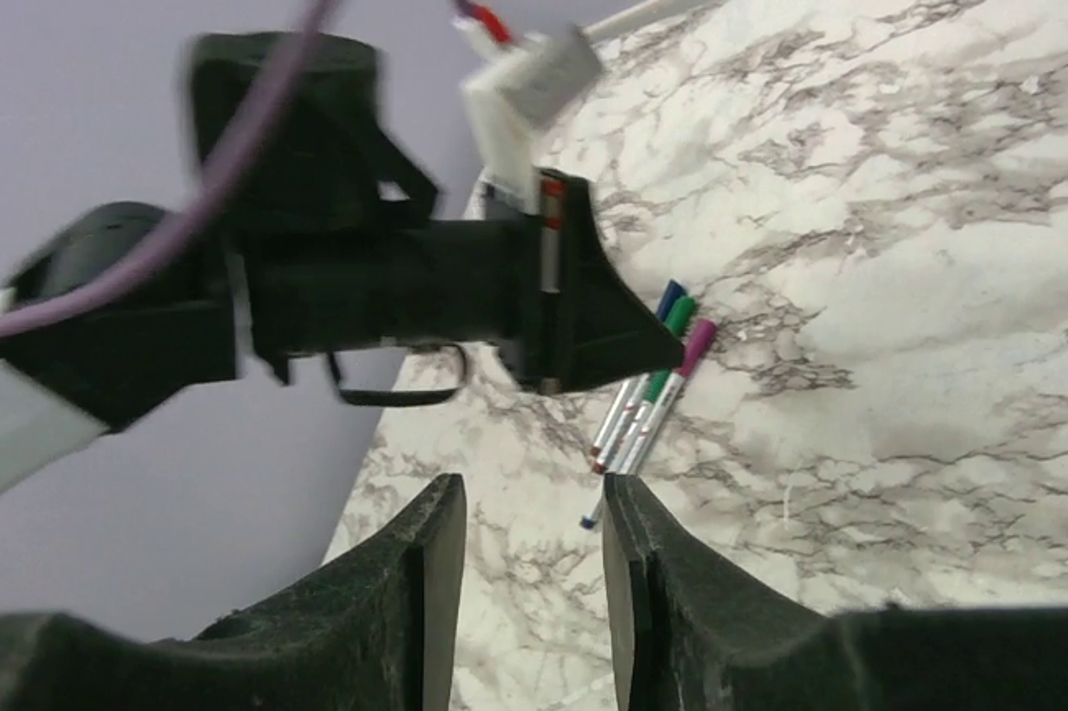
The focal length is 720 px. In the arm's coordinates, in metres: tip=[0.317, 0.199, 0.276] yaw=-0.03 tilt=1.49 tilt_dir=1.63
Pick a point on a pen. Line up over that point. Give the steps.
Pen: pixel (677, 294)
Going straight down, the gripper lands at: (986, 668)
Error right in the image ≈ -0.121 m
Error up in the image ≈ 0.273 m
Image right, in the arm's axes = (cos(yaw), sin(yaw)) = (cos(-0.03), sin(-0.03)) = (1.000, -0.030)
Image up, in the arm's axes = (-sin(yaw), cos(yaw)) = (0.030, 1.000)
Move = error right × image right + error up × image up = -0.121 × (1.000, -0.030) + 0.273 × (0.030, 1.000) = (-0.113, 0.277) m
New position = tip + move = (0.317, 0.199) + (-0.113, 0.277) = (0.204, 0.476) m
Length of the move = √((-0.113)² + 0.277²) = 0.299 m
Lined up to begin with (within 0.02 m)? 0.299 ≥ 0.02, so no
